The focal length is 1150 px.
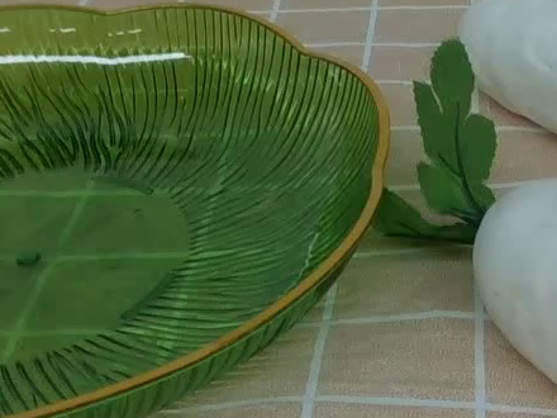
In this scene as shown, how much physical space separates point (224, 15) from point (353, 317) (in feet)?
0.543

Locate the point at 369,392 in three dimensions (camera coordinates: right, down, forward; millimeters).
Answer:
(26, 53, 328)

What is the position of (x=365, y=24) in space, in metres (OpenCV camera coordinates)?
(0.040, -0.086, 0.538)

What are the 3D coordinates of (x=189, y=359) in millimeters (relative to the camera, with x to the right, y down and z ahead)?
(-22, 38, 293)

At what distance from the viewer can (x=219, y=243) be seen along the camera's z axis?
0.396 metres

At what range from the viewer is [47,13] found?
0.473 m

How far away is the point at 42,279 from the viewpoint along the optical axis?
393 mm

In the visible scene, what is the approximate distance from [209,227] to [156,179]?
4.0 centimetres

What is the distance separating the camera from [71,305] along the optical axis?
37.9cm

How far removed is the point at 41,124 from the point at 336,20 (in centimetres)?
15.4

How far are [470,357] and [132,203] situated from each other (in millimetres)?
148

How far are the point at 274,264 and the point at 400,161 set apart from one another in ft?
0.277

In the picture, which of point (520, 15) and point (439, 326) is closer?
point (439, 326)

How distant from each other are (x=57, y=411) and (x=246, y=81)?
19.7 centimetres

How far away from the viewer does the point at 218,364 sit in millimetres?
313

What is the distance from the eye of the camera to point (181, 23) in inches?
18.64

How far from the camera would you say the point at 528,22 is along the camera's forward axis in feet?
1.471

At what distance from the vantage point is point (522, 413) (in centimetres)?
31.4

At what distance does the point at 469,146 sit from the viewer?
1.253 feet
